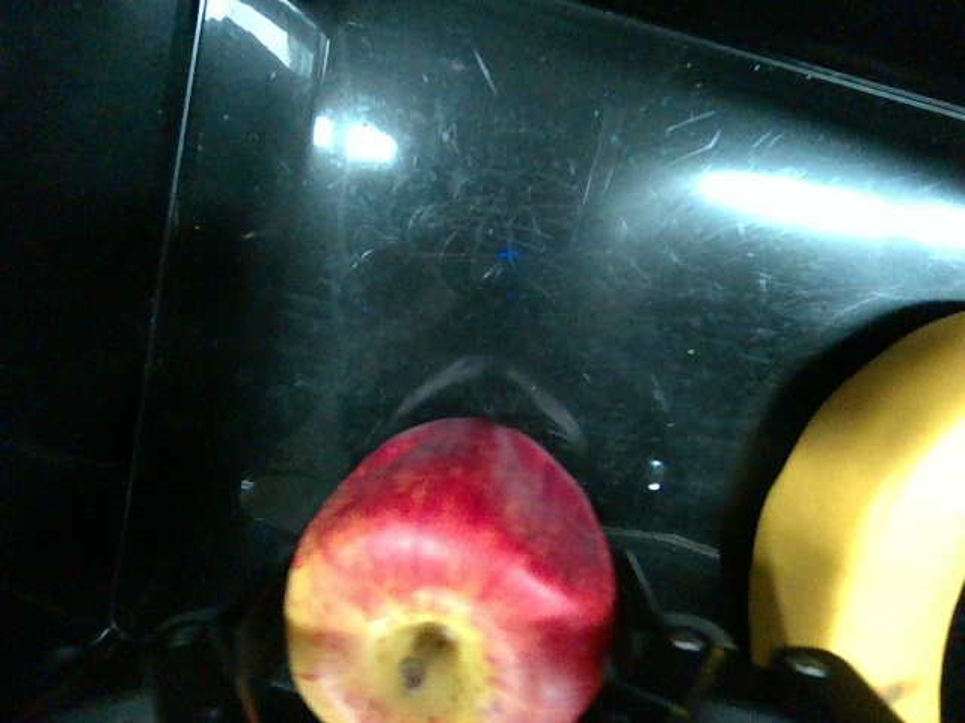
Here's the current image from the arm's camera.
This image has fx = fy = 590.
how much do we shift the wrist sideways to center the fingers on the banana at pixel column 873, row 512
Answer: Should be 9.4cm to the right.
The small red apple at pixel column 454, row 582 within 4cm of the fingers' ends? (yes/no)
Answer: no
